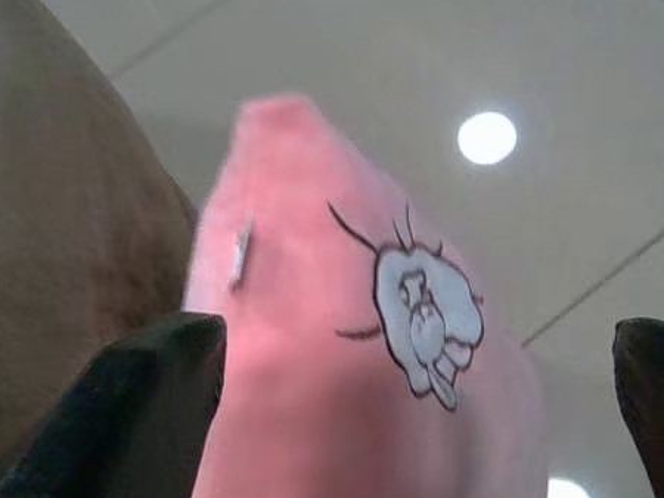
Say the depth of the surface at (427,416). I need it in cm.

approximately 18.8 cm

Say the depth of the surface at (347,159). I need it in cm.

approximately 22.4 cm

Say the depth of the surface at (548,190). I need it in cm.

approximately 54.9 cm

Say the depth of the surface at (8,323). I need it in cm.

approximately 20.5 cm

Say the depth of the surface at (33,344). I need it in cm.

approximately 20.7 cm

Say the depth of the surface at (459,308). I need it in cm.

approximately 22.9 cm

